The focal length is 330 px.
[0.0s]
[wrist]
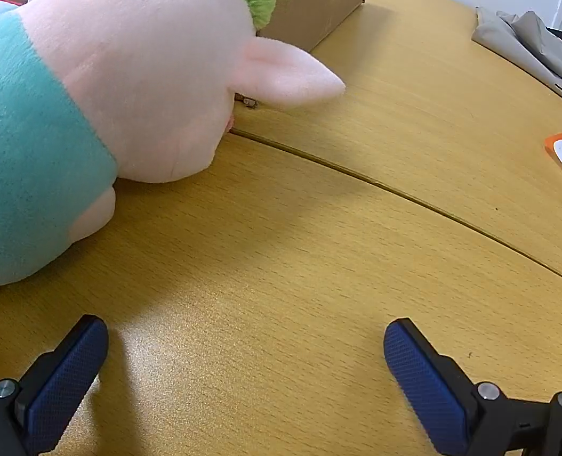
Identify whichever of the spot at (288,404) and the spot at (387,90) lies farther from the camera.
spot at (387,90)
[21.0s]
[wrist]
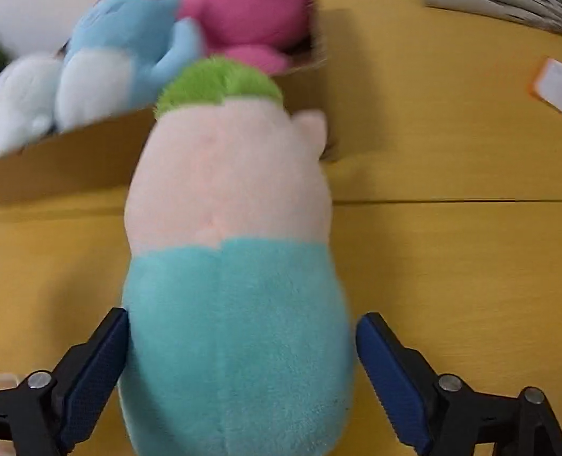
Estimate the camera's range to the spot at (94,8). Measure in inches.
8.6
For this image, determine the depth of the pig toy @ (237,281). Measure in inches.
3.9
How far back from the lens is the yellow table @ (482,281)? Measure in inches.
6.4
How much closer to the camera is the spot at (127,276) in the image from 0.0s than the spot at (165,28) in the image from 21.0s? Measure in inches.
4.8
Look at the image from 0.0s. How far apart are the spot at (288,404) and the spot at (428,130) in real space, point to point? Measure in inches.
7.3
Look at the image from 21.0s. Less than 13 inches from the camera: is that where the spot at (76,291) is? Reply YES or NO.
YES
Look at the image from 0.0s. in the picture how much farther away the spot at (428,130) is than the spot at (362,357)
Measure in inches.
3.4
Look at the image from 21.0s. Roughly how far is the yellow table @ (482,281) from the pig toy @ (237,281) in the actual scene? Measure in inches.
5.8
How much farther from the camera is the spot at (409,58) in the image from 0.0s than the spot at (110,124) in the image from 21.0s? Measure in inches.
2.6
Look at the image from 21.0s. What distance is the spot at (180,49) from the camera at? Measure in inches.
9.6
